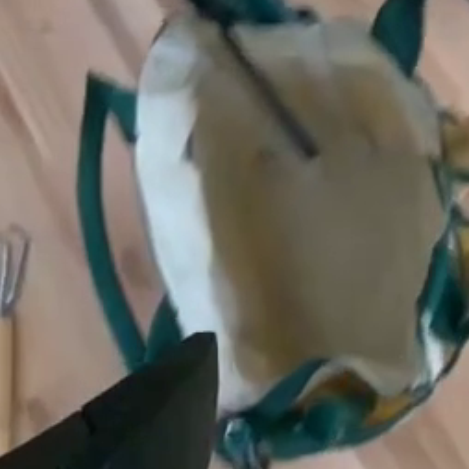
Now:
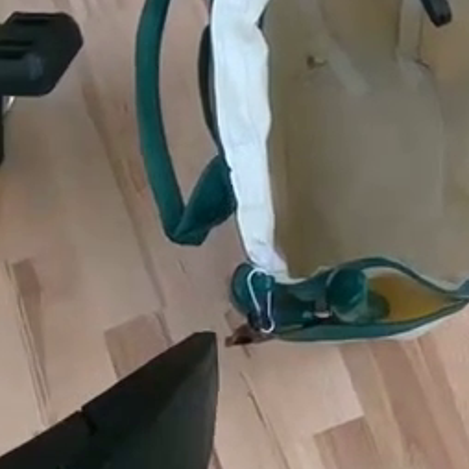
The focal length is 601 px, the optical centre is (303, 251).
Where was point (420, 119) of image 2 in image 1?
[378, 188]
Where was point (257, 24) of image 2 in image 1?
[184, 157]
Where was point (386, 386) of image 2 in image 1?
[395, 462]
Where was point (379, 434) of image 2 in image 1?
out of view
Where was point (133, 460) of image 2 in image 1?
on the gripper
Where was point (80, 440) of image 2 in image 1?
on the gripper
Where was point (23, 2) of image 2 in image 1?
out of view
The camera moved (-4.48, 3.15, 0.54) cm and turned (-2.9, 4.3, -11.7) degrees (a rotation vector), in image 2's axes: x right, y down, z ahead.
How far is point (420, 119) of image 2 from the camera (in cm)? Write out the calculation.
In image 1: (378, 188)
Lens distortion: small
Corrected for the turn = (378, 188) rotated by (2.9, -4.3, 11.7) degrees = (347, 170)
Parallax in x = 347 − 420 = -73 px
Pixels from centre = 347 − 303 = 44 px
Depth = (focal length × move right − pixels from centre × move ahead) / parallax = (601 × (-4.48) − 44 × 0.54) / (-73) = (-2692.48 − 23.76) / (-73) = -2716.24 / (-73) = 37.2 cm
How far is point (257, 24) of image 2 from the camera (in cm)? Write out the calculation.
In image 1: (184, 157)
Lens distortion: small
Corrected for the turn = (184, 157) rotated by (2.9, -4.3, 11.7) degrees = (161, 96)
Parallax in x = 161 − 257 = -96 px
Pixels from centre = 161 − 303 = -142 px
Depth = (focal length × move right − pixels from centre × move ahead) / parallax = (601 × (-4.48) − (-142) × 0.54) / (-96) = (-2692.48 − (-76.68)) / (-96) = -2615.8 / (-96) = 27.2 cm
